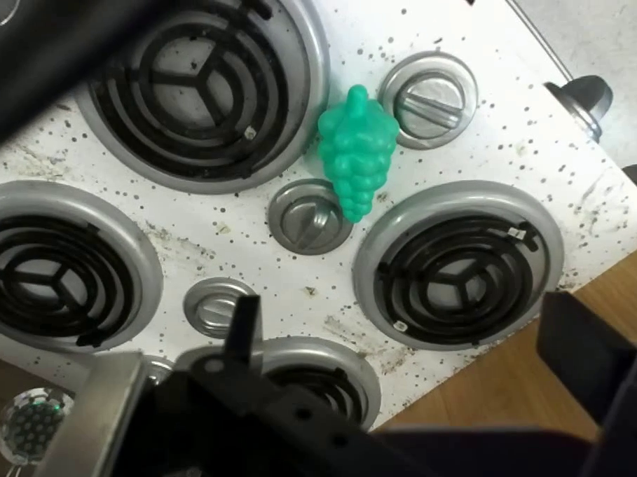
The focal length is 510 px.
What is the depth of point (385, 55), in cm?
26.1
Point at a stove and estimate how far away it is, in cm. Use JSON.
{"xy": [148, 211], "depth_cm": 31.4}
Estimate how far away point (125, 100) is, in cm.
26.8
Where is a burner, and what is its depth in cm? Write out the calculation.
Location: (191, 109)
Endpoints: (77, 96), (325, 96)
Apparent size = 325 - 77 = 248 px
Real size: about 13.1 cm
Distance from the camera = focal length * real size / apparent size = 510 * 13.1 / 248 = 26.9 cm
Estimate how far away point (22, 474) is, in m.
0.338
